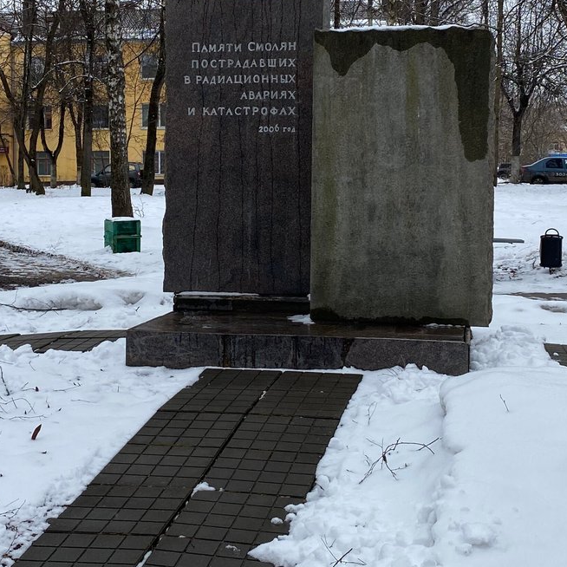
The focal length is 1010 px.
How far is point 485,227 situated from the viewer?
7.12m

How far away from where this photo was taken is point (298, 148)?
7.73 metres

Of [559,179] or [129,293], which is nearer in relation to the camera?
[129,293]

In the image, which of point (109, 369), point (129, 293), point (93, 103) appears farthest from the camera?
point (93, 103)

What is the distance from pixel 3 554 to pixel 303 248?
4141 millimetres

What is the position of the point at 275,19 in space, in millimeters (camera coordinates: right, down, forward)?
(-63, -2042, 7676)

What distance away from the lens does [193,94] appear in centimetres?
784

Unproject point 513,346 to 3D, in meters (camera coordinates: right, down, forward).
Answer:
(1.67, 0.45, 7.37)

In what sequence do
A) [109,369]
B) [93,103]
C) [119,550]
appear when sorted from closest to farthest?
[119,550]
[109,369]
[93,103]

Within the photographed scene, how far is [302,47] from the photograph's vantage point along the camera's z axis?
7698 millimetres

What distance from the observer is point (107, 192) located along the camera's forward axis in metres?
35.9

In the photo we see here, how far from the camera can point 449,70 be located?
6907mm

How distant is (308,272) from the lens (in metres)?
7.80

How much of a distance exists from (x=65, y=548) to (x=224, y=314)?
3843 millimetres

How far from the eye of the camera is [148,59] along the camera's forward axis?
5994cm

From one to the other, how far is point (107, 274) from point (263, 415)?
856 cm

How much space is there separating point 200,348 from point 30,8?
2923 centimetres

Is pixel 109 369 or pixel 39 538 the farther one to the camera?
pixel 109 369

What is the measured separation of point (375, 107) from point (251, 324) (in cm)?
179

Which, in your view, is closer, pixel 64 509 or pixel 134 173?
pixel 64 509

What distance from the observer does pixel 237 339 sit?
6962mm

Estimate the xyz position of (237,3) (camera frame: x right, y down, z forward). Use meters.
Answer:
(-0.36, -2.18, 7.70)

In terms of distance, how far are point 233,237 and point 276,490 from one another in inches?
136
